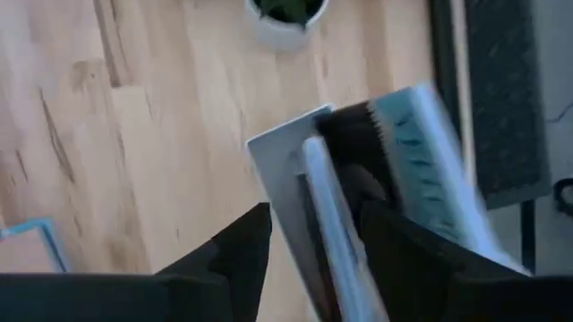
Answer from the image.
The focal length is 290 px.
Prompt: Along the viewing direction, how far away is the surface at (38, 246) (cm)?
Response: 28.9 cm

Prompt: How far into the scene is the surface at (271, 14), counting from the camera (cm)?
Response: 24.3 cm

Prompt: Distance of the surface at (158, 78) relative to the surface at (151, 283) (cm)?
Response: 31.7 cm

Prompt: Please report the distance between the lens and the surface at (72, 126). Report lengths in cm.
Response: 30.3 cm

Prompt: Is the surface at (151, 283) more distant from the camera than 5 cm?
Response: No

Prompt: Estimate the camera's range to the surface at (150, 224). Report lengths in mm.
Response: 322 mm

